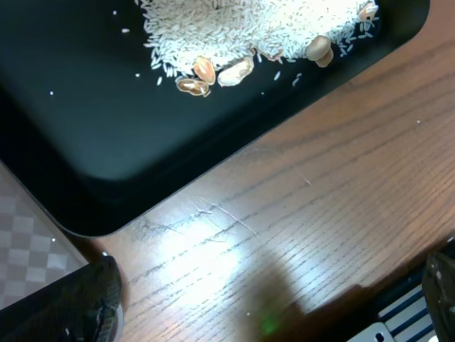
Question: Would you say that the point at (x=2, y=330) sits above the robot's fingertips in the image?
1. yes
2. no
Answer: 2

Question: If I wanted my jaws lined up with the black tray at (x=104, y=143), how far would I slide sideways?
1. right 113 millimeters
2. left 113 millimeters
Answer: 2

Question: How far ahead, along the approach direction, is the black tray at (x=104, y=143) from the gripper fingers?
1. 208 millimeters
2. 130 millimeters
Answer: 2

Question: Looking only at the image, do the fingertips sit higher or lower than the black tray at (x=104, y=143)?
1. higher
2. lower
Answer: 2

